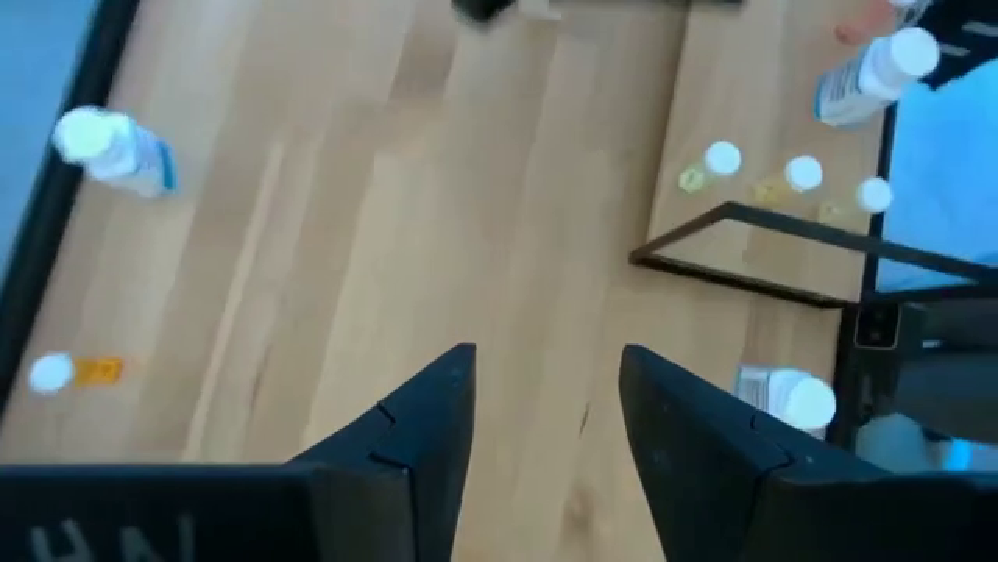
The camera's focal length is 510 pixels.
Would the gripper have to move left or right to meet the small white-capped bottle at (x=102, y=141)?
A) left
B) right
A
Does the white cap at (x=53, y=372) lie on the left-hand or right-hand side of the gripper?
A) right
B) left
B
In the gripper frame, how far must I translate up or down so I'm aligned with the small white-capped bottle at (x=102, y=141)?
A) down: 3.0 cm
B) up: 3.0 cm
B
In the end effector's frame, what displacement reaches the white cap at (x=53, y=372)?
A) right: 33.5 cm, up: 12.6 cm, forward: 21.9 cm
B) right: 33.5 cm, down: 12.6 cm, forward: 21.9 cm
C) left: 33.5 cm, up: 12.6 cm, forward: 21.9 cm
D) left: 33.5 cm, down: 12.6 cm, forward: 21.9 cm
D
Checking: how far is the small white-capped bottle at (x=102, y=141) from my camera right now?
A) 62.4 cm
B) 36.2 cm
B
